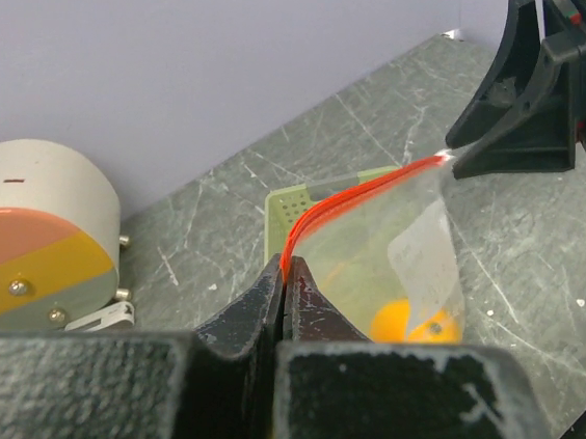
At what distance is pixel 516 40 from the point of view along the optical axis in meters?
0.26

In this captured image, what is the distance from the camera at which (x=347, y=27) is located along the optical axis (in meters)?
0.83

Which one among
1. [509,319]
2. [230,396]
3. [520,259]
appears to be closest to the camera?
[230,396]

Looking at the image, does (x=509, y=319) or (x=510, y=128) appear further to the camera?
(x=509, y=319)

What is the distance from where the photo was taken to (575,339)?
0.46 metres

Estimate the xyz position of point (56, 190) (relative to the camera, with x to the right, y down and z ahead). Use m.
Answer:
(-0.312, -0.039, 0.544)

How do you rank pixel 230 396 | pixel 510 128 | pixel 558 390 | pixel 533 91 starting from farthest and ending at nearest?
pixel 558 390 → pixel 510 128 → pixel 533 91 → pixel 230 396

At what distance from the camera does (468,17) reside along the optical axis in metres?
0.95

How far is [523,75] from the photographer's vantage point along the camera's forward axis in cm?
27.5

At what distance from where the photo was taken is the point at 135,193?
0.79 metres

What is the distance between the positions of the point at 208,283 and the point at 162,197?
0.26 metres

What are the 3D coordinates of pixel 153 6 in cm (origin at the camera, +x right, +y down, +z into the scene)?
(-21.4, -32.7, 62.3)

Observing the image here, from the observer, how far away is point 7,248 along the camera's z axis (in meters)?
0.52

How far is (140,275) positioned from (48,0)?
16.69 inches

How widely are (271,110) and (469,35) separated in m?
0.55

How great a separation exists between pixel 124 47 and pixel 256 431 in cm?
69.2

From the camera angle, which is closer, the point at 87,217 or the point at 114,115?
the point at 87,217

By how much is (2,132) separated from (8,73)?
0.296ft

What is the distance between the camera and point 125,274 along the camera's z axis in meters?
0.71

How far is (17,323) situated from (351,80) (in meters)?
0.78

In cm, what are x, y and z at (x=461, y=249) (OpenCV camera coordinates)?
(24.0, 4.3, 57.0)

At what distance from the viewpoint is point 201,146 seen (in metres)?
0.81

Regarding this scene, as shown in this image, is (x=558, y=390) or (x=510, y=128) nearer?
(x=510, y=128)
